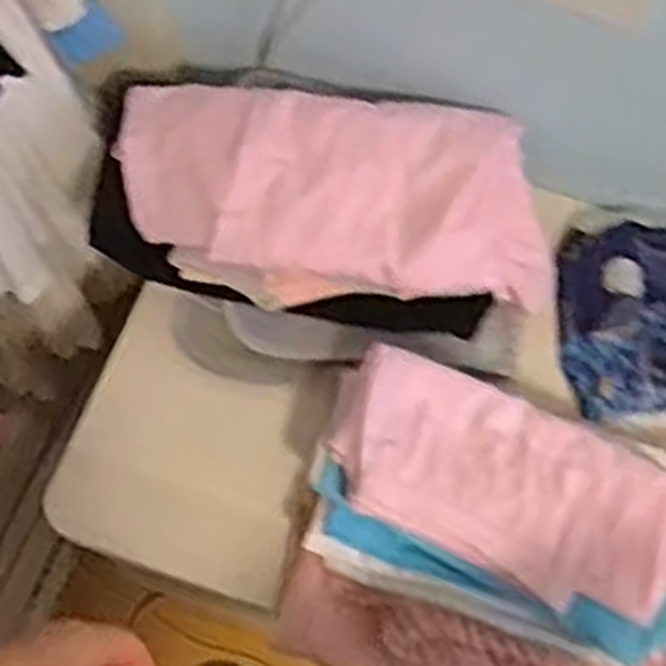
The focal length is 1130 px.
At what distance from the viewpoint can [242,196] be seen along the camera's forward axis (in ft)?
2.982

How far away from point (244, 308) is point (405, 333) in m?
0.137

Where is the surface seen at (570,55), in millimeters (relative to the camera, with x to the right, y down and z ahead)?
(227, -266, 1067)

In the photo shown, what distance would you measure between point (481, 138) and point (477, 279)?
0.117m

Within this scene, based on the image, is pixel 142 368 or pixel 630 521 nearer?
pixel 630 521

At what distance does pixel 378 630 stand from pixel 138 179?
1.352ft

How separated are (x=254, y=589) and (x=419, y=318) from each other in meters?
0.272

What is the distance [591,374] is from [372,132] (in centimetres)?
27.8

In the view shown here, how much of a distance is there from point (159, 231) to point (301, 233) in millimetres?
129

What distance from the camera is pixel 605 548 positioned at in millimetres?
826

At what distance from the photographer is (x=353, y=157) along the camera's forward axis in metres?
0.920

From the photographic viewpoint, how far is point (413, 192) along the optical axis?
2.978 feet

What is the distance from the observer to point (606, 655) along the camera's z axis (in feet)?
2.693

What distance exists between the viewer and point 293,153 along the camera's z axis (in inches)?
36.49

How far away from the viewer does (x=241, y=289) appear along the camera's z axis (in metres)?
0.942

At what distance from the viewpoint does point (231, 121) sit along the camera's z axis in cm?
92.8

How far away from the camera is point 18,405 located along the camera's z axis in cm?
121.2

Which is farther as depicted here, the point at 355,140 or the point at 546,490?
the point at 355,140

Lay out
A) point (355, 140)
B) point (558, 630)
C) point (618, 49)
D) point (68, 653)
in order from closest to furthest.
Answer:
1. point (68, 653)
2. point (558, 630)
3. point (355, 140)
4. point (618, 49)

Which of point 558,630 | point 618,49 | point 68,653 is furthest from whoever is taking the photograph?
point 618,49

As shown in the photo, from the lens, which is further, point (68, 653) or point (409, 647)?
point (409, 647)

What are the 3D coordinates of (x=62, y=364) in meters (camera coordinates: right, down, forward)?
(-0.288, 0.034, 1.217)

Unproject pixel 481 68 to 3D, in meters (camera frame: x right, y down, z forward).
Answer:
(0.144, -0.257, 1.089)
